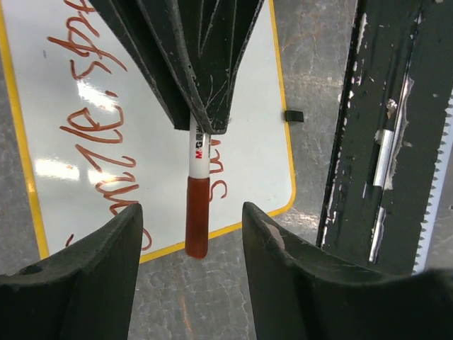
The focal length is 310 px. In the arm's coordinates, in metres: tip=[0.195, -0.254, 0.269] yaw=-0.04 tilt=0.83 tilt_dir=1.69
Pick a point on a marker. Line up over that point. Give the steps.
Marker: pixel (197, 187)
Spot straight below the gripper: (191, 209)
Gap right in the picture ≈ 0.004 m
Gap up in the picture ≈ 0.011 m
Picture right, in the arm's axes = (cos(yaw), sin(yaw)) = (cos(-0.04), sin(-0.04)) = (0.999, -0.040)
Picture up, in the arm's axes = (-sin(yaw), cos(yaw)) = (0.040, 0.999)
Move = gap right * picture right + gap up * picture up = 0.004 * (0.999, -0.040) + 0.011 * (0.040, 0.999) = (0.004, 0.011) m
Goal = tip + move = (0.195, -0.254) + (0.004, 0.011) = (0.199, -0.243) m
Length of the move = sqrt(0.004^2 + 0.011^2) = 0.012 m
Already lined up (within 0.02 m)? 0.012 < 0.02, so yes
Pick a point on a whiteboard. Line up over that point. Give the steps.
Whiteboard: pixel (103, 149)
Spot straight below the gripper: (191, 209)
Gap right in the picture ≈ -0.087 m
Gap up in the picture ≈ 0.030 m
Picture right, in the arm's axes = (cos(yaw), sin(yaw)) = (cos(-0.04), sin(-0.04)) = (0.999, -0.040)
Picture up, in the arm's axes = (-sin(yaw), cos(yaw)) = (0.040, 0.999)
Move = gap right * picture right + gap up * picture up = -0.087 * (0.999, -0.040) + 0.030 * (0.040, 0.999) = (-0.086, 0.033) m
Goal = tip + move = (0.195, -0.254) + (-0.086, 0.033) = (0.109, -0.221) m
Length of the move = sqrt((-0.086)^2 + 0.033^2) = 0.092 m
Already lined up (within 0.02 m)? 0.092 >= 0.02, so no
